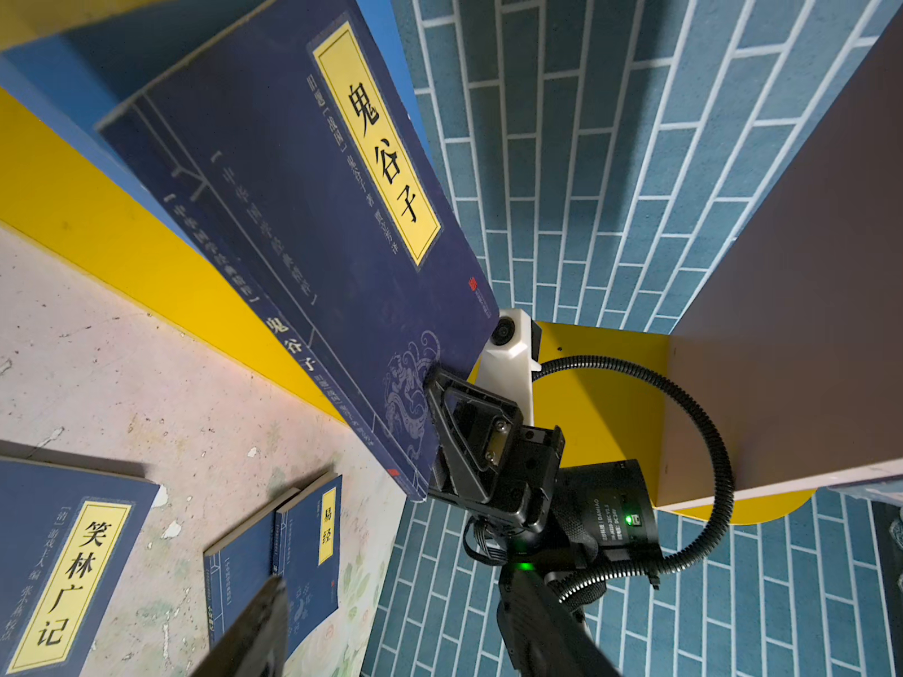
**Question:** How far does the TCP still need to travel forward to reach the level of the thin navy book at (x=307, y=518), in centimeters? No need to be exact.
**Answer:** 27 cm

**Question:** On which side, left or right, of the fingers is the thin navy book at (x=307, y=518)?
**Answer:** left

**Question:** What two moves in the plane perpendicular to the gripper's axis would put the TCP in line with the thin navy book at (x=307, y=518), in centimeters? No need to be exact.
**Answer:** 11 cm left and 26 cm down

